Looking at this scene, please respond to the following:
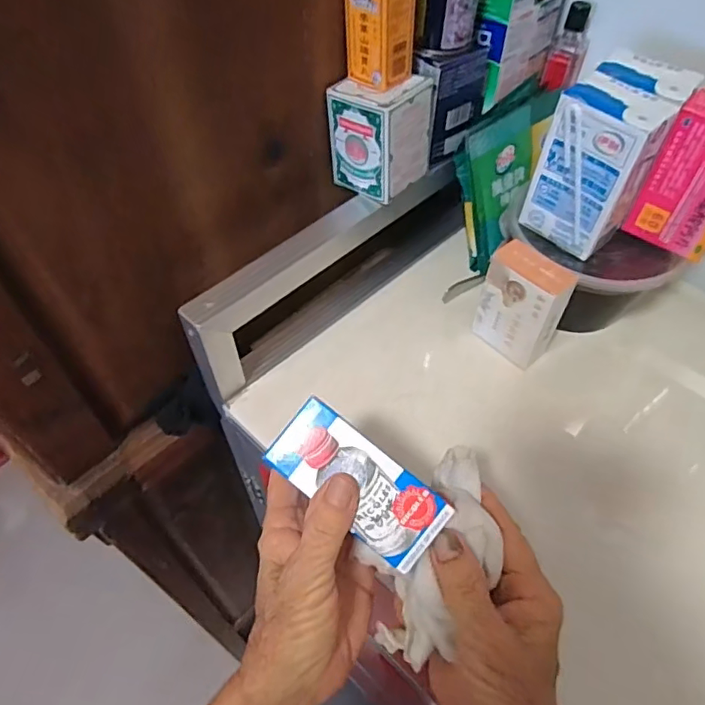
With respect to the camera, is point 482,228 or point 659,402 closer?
point 659,402

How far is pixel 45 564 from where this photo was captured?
55.53 inches

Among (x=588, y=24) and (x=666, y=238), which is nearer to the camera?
(x=666, y=238)

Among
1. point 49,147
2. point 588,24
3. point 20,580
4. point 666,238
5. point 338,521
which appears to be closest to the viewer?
point 338,521

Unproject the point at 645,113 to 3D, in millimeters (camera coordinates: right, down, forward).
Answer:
(183, -147, 351)

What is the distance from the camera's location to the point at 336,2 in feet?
1.241

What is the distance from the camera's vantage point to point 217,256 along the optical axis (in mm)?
418

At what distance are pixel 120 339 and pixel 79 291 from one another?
54 mm

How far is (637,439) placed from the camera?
421mm

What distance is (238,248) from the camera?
0.429 meters

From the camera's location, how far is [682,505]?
387 millimetres

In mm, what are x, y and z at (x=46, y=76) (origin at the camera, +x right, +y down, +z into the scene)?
(-151, -135, 274)

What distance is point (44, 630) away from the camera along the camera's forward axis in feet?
4.591

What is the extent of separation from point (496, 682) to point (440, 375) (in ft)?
0.821

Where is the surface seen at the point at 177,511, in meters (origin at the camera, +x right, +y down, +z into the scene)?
(-0.201, 0.183, 0.604)

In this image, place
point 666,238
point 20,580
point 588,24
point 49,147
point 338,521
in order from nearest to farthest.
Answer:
point 338,521, point 49,147, point 666,238, point 588,24, point 20,580

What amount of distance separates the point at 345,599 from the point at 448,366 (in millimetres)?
220

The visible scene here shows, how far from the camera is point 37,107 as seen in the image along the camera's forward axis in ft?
0.915

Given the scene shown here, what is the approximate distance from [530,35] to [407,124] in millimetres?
142

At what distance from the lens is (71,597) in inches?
56.32

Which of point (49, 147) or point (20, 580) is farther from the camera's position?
point (20, 580)

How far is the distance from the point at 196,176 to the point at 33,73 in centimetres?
11.4

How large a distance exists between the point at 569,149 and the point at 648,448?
23.1cm
